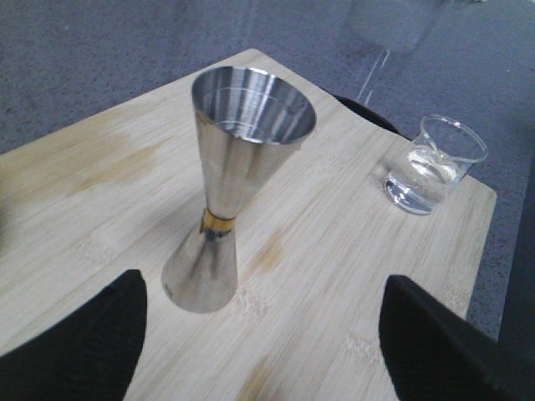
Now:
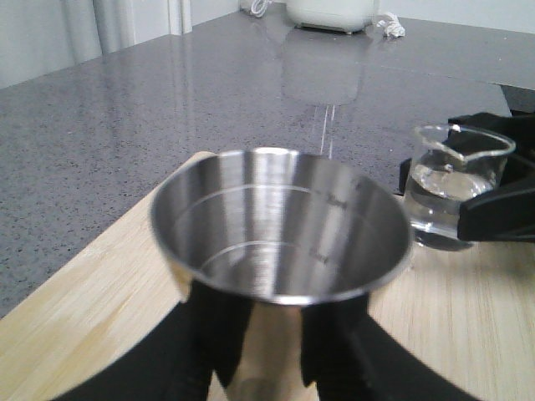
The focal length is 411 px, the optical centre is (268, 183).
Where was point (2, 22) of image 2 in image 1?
out of view
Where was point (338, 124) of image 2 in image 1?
[382, 66]
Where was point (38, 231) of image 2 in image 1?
[110, 70]
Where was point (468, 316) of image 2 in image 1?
[415, 233]
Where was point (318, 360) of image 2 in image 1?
on the gripper
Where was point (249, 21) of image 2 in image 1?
out of view
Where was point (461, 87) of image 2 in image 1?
[513, 69]
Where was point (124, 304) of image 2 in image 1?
[168, 141]
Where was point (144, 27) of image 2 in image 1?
out of view
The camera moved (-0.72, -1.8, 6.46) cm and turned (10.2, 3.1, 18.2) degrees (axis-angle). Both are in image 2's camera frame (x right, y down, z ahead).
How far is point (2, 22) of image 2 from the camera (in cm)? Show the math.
In image 1: out of view, so can't triangulate
Depth by eye ≈ 51.6 cm
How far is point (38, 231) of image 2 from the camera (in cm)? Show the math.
In image 1: (110, 70)
Lens distortion: small
Without the rotation = (110, 70) rotated by (-10.2, -3.1, -18.2) degrees = (72, 201)
Shift in x = 72 - 38 = 34 px
Pixels from centre = 72 - 268 = -196 px
Depth = (focal length · move right - pixels from centre · move ahead) / shift = (411 · (-0.72) - (-196) · 6.46) / 34 = (-295.92 - (-1266.16)) / 34 = 970.24 / 34 = 28.5 cm
